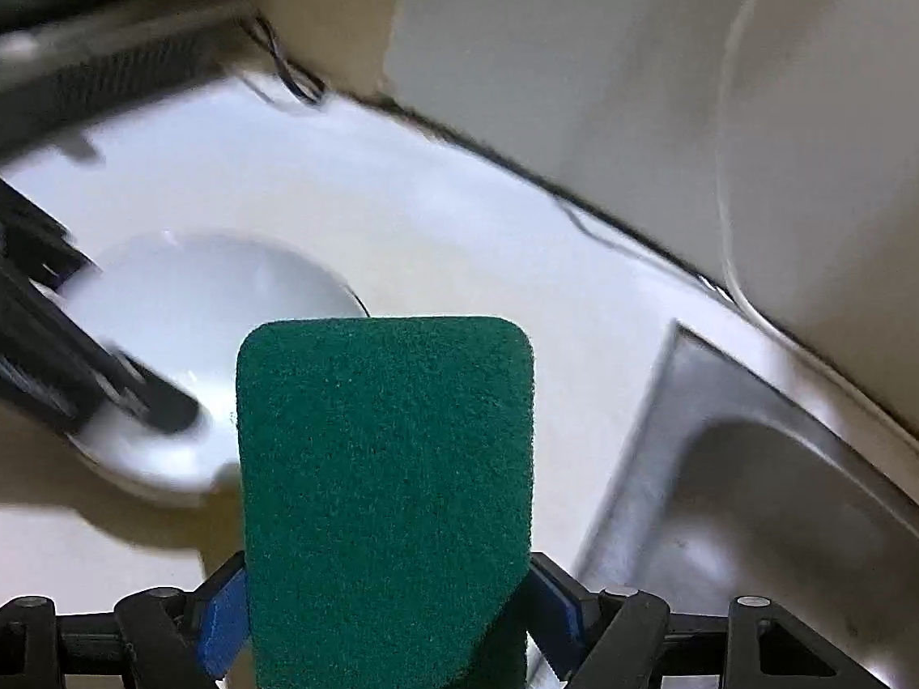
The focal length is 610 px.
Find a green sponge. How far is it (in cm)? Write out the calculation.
Position in the image: (384, 436)
Edges: (245, 524), (529, 524)
Size in the image = 529 - 245 = 284 px
Physical size ~ 5.9 cm
Depth = focal length * physical size / size in the image = 610 * 5.9 / 284 = 12.7 cm
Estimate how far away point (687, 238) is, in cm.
41.5
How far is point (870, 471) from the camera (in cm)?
34.7
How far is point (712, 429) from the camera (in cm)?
33.9
